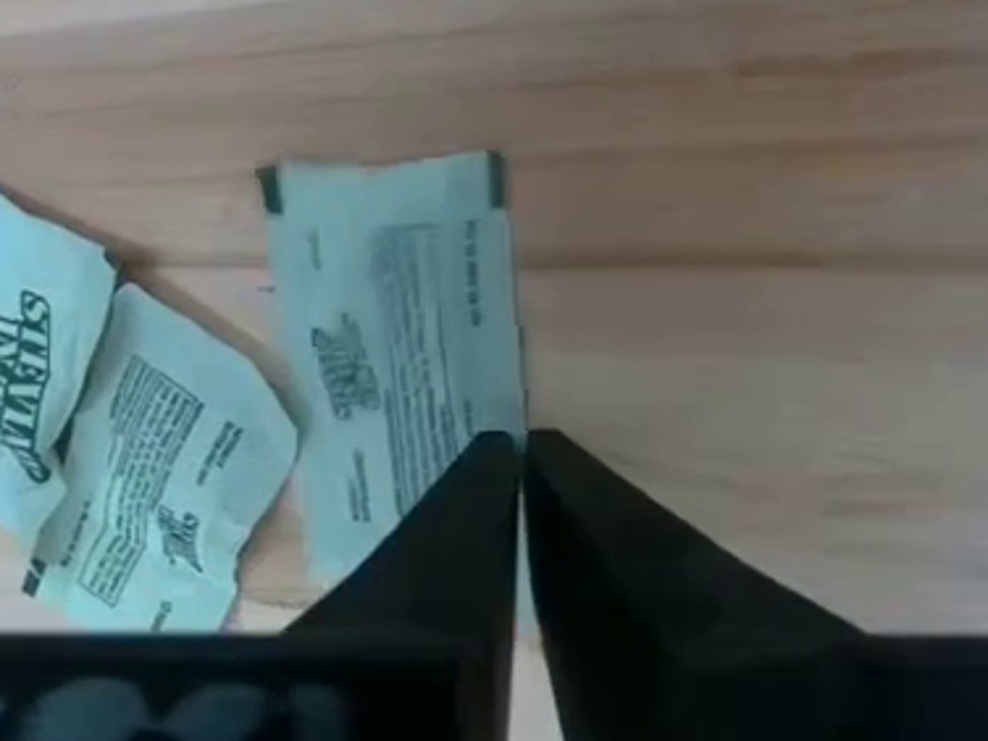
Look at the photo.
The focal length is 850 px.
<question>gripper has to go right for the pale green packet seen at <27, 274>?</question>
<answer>no</answer>
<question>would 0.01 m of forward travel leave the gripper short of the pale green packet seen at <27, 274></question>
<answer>yes</answer>
